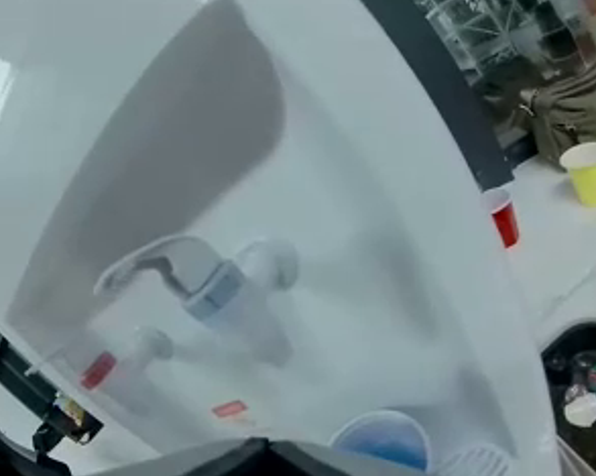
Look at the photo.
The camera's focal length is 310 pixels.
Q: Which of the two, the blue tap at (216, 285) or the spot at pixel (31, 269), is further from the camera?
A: The spot at pixel (31, 269), it's more distant.
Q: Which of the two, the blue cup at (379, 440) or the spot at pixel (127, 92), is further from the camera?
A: The blue cup at (379, 440), it's more distant.
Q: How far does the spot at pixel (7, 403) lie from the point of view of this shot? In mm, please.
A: Roughly 1304 millimetres from the viewpoint.
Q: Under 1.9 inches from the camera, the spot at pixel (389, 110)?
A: nope
